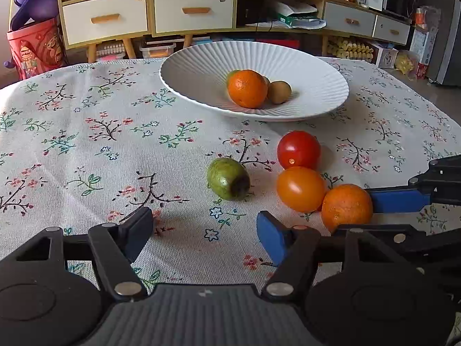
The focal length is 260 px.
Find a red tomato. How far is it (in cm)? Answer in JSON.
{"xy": [299, 150], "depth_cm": 18.5}
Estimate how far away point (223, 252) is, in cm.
14.7
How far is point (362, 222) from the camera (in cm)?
13.0
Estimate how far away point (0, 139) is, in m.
0.218
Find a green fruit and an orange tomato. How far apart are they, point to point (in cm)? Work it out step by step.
Green fruit: pixel (228, 178), depth ≈ 16.5 cm
Orange tomato: pixel (300, 190), depth ≈ 16.1 cm
Gap across the image ≈ 4.9 cm
Depth gap = 16.5 - 16.1 = 0.4 cm
Total distance = sqrt(gap across the image^2 + depth gap^2) = sqrt(4.9^2 + 0.4^2) = 4.9 cm
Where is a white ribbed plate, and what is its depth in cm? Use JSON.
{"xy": [199, 70], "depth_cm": 30.0}
